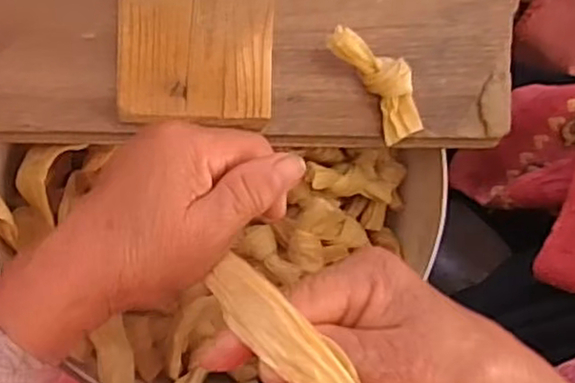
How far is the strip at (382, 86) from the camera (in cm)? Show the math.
Edge pixels: (338, 25), (407, 142)
Actual span ≈ 8.2 cm
Span in the image = √((407 − 338)² + (142 − 25)²) = 136 px
Focal length ≈ 670 px
Distance from the camera = focal length × actual span ÷ span in the image = 670 × 8.2 ÷ 136 = 40.4 cm
